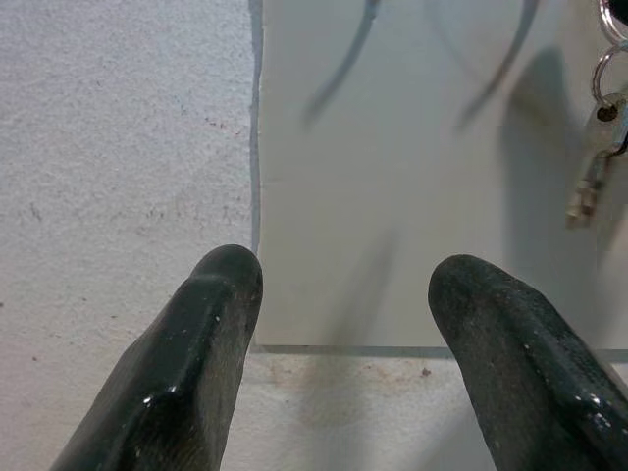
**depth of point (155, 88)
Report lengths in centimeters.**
17 centimetres

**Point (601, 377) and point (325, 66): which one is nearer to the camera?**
Point (601, 377)

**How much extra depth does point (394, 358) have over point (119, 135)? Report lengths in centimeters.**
5 centimetres

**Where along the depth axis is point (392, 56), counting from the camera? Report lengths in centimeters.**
16 centimetres

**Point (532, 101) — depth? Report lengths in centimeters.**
17 centimetres

